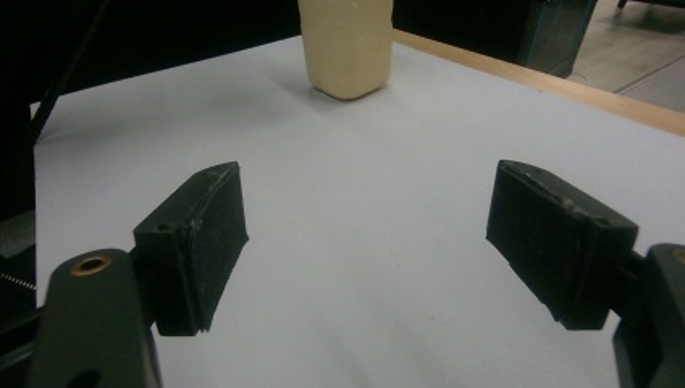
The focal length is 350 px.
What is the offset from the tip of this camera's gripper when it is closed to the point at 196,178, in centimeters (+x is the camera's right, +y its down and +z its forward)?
(-4.7, -1.0, -2.2)

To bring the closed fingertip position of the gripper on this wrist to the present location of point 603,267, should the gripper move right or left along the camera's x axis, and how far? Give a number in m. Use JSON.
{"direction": "right", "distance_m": 0.045}

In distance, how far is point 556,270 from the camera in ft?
0.261

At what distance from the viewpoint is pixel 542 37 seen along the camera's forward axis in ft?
4.925

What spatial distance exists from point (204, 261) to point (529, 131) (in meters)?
0.342

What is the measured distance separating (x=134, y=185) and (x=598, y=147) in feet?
1.354

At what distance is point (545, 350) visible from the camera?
0.571 feet

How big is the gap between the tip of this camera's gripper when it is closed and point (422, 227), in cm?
14.4

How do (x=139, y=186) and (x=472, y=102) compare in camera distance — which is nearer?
(x=139, y=186)

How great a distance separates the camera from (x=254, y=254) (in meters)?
0.238

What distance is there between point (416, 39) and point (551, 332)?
561mm

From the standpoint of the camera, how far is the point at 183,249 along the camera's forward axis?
7.1 cm

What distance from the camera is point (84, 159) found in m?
0.350

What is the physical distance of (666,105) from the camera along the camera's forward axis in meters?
1.713

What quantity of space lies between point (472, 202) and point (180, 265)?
232mm

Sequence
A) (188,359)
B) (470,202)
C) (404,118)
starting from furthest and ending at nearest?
(404,118) → (470,202) → (188,359)

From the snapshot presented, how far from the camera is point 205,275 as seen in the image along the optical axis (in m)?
0.079

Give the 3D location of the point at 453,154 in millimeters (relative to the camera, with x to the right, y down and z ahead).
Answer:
(99, -35, 314)

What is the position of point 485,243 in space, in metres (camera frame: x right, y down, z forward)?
(0.095, 0.033, 0.231)

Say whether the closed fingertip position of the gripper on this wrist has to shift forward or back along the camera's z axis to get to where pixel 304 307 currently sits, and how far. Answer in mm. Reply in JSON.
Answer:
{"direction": "forward", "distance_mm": 91}

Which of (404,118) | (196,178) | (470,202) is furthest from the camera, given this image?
(404,118)

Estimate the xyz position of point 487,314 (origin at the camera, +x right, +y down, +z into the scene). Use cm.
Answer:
(8.0, 6.6, 19.2)

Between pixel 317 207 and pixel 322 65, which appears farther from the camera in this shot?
pixel 322 65

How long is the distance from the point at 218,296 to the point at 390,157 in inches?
9.84

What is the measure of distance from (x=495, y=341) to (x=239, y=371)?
0.429ft

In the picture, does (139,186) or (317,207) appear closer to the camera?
(317,207)

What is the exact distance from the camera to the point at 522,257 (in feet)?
0.297
